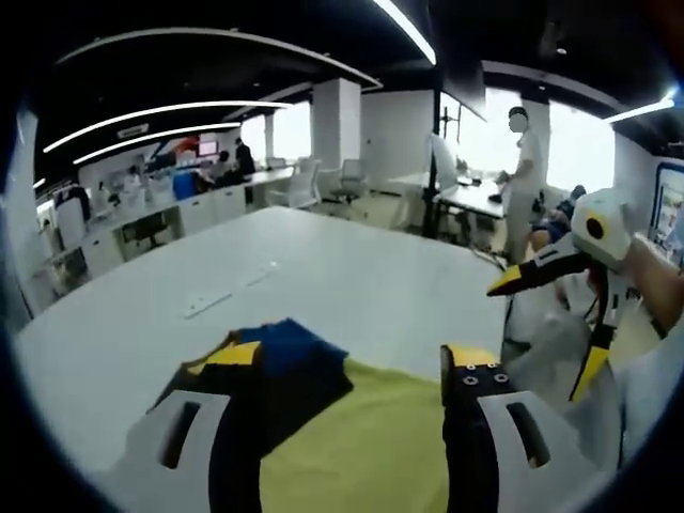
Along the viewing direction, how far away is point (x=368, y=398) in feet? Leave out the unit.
0.9
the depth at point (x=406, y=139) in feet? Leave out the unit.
14.1
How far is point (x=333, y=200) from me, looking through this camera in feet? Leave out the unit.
13.3
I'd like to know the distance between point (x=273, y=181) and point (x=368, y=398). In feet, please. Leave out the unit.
9.2
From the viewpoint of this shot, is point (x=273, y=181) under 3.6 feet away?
no
